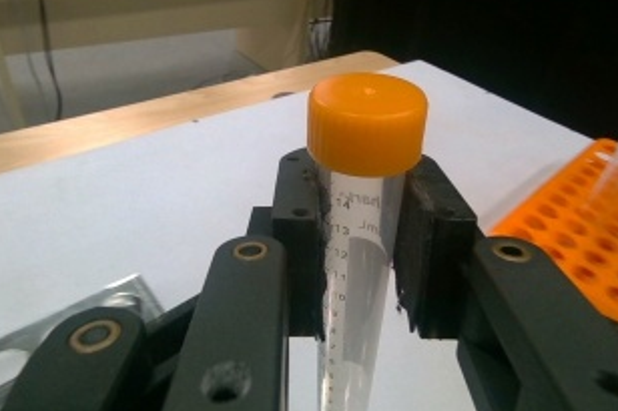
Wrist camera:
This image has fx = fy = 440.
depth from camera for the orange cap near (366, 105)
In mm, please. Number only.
83
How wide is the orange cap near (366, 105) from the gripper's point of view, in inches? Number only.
0.9
